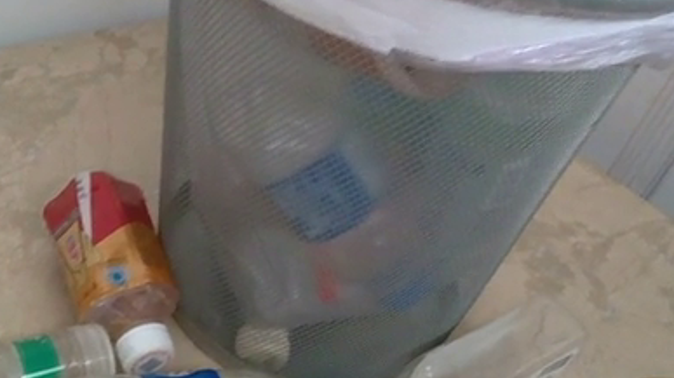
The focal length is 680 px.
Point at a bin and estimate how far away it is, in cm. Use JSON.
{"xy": [384, 93], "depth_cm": 25.8}
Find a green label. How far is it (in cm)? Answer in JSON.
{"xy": [42, 364], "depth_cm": 34.4}
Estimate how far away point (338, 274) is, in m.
0.335
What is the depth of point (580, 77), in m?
0.260
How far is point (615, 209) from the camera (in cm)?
63.2
